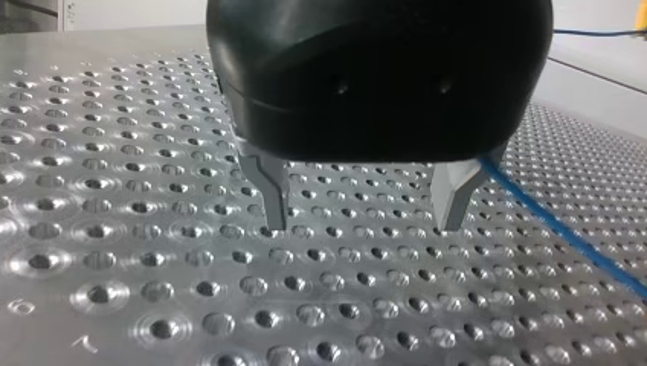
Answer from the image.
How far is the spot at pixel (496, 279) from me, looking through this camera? It's 19 centimetres away.
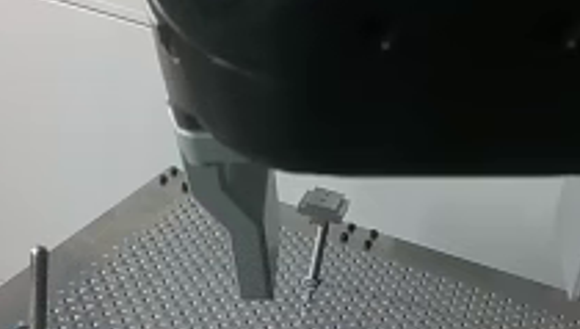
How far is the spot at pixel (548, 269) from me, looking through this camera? It's 144 centimetres away.
